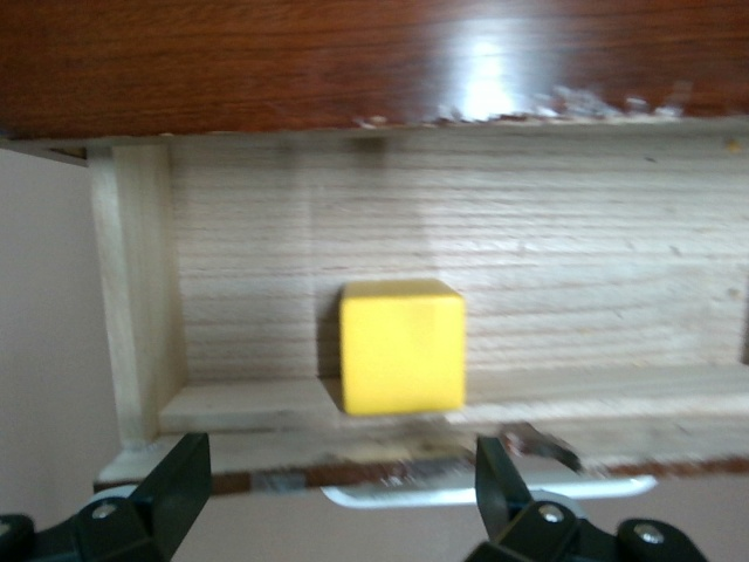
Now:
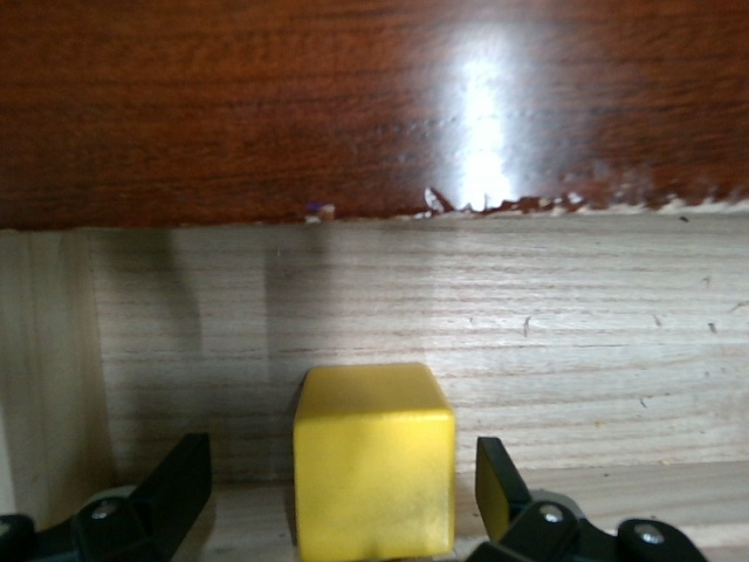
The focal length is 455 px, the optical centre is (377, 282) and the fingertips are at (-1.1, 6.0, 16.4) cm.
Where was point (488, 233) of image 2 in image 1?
[490, 171]
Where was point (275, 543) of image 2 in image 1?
[323, 409]
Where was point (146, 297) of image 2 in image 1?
[215, 225]
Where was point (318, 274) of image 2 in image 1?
[353, 205]
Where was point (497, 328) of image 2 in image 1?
[498, 250]
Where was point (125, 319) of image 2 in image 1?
[198, 242]
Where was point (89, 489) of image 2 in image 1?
[173, 378]
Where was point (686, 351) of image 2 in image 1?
[653, 271]
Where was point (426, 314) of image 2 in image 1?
[439, 238]
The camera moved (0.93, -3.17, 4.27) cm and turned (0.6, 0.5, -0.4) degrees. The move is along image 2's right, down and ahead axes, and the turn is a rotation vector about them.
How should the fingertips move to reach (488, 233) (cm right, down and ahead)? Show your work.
Same point in image 1: (490, 171)
Lens distortion: small
With the camera's turn undone = (490, 171) rotated by (-0.6, -0.5, 0.4) degrees = (486, 177)
Shift in y = 177 - 233 = -56 px
Pixels from centre = 177 - 282 = -105 px
Depth = (focal length * move down - pixels from centre * move ahead) / shift = (455 * (-3.17) - (-105) * 4.27) / (-56) = (-1442.35 - (-448.35)) / (-56) = -994 / (-56) = 17.8 cm
Right of the camera = (x - centre x) * depth / focal length = (488 - 377) * 17.8 / 455 = 4.3 cm
Down from the camera = (y - centre y) * depth / focal length = (233 - 282) * 17.8 / 455 = -1.9 cm
Offset = (right, down, depth) - fingertips = (4.3, -1.9, 17.8) - (-1.1, 6.0, 16.4) = (5.4, -7.9, 1.4) cm
Between the fingers? no
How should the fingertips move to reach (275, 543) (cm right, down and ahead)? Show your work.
Same point in image 1: (323, 409)
Lens distortion: small
With the camera's turn undone = (323, 409) rotated by (-0.6, -0.5, 0.4) degrees = (318, 414)
Shift in y = 414 - 543 = -129 px
Pixels from centre = 414 - 282 = 132 px
Depth = (focal length * move down - pixels from centre * move ahead) / shift = (455 * (-3.17) - 132 * 4.27) / (-129) = (-1442.35 - 563.64) / (-129) = -2005.99 / (-129) = 15.6 cm
Right of the camera = (x - centre x) * depth / focal length = (275 - 377) * 15.6 / 455 = -3.5 cm
Down from the camera = (y - centre y) * depth / focal length = (543 - 282) * 15.6 / 455 = 8.9 cm
Offset = (right, down, depth) - fingertips = (-3.5, 8.9, 15.6) - (-1.1, 6.0, 16.4) = (-2.4, 2.9, -0.8) cm
Between the fingers? no
